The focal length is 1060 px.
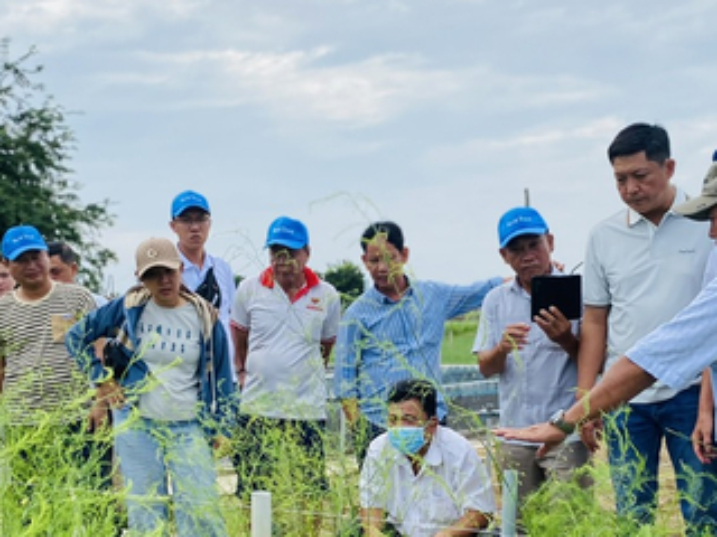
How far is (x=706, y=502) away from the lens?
336 centimetres

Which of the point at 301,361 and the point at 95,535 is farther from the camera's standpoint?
the point at 301,361

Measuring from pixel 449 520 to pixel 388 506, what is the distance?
0.91ft

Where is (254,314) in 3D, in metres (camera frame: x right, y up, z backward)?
(-0.52, -0.23, -5.34)

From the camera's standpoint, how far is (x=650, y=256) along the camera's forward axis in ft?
12.9

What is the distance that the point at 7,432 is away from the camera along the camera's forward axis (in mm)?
3218

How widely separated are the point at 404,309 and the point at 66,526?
211cm

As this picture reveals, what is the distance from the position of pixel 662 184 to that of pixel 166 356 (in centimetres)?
219

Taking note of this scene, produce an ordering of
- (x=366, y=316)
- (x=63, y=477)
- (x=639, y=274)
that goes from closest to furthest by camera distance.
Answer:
1. (x=63, y=477)
2. (x=639, y=274)
3. (x=366, y=316)

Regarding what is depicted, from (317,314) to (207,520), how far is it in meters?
1.96

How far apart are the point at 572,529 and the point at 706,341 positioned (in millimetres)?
577

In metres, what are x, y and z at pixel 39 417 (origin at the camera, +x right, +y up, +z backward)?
(-0.92, -0.43, -3.07)

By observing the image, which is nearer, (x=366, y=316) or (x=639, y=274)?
(x=639, y=274)

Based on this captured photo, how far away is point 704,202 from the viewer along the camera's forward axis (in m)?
2.78

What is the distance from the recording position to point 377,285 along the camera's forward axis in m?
4.89

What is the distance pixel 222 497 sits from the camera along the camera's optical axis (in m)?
3.59

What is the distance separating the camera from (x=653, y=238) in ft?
12.9

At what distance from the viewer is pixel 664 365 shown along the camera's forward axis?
8.48ft

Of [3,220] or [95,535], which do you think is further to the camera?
[3,220]

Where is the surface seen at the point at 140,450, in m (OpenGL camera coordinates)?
(-0.99, -0.83, -4.80)

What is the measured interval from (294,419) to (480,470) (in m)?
0.89

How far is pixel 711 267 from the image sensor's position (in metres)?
3.79

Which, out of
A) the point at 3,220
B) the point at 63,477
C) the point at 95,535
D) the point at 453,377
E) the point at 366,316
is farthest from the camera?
the point at 3,220
